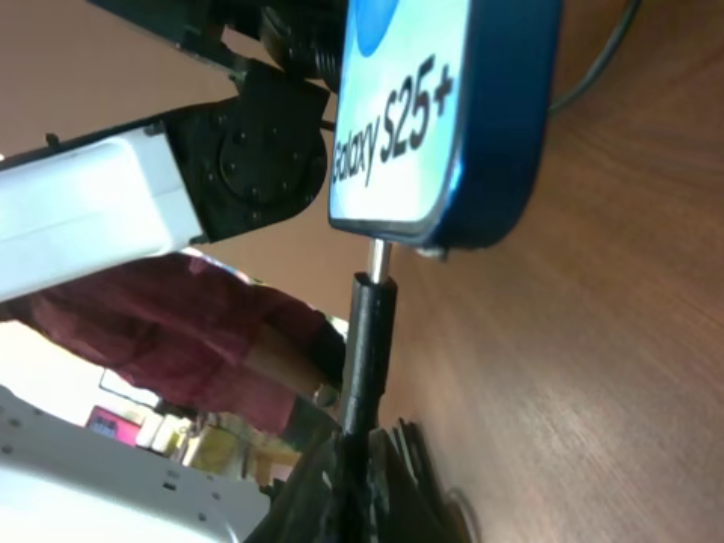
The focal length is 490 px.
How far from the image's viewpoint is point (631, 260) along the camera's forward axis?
1.183 feet

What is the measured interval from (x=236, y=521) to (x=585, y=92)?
0.515m

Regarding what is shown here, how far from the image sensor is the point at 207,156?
8.66 inches

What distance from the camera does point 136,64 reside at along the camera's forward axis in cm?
76.0

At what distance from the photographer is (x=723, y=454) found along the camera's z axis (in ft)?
0.818

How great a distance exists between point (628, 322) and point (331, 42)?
279 mm

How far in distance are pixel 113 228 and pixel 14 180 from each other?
0.154 ft

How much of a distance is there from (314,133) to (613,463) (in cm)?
26.7

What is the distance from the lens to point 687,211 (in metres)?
0.335

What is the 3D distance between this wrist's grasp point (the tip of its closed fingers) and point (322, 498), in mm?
31

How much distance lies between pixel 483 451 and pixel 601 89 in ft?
1.234

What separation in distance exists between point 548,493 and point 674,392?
11.1 cm

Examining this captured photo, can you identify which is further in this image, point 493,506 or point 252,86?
point 493,506

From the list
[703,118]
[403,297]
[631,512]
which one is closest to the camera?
[631,512]

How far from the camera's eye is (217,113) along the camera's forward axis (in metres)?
0.215

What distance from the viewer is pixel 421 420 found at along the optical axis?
1.739 feet

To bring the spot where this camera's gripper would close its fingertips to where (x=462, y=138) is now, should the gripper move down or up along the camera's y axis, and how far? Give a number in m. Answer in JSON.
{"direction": "up", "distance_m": 0.047}

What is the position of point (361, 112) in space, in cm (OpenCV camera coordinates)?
(0.0, -2.7, 8.4)

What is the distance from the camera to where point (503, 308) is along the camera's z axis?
1.584ft

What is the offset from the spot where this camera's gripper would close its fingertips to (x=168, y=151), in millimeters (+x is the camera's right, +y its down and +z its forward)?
(-86, -88, 124)

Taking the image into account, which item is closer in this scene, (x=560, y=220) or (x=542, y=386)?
(x=542, y=386)

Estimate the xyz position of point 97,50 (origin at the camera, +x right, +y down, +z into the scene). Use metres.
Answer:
(-0.411, -0.343, 0.750)

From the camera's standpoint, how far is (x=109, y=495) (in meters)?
0.271

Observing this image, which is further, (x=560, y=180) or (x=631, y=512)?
(x=560, y=180)

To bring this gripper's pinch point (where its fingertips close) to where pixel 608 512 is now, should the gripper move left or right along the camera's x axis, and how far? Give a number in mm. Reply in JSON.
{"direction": "right", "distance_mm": 148}

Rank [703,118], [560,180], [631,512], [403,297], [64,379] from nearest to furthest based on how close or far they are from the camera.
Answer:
[631,512]
[703,118]
[560,180]
[403,297]
[64,379]

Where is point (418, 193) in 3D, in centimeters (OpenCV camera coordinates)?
(0.6, -0.8, 5.2)
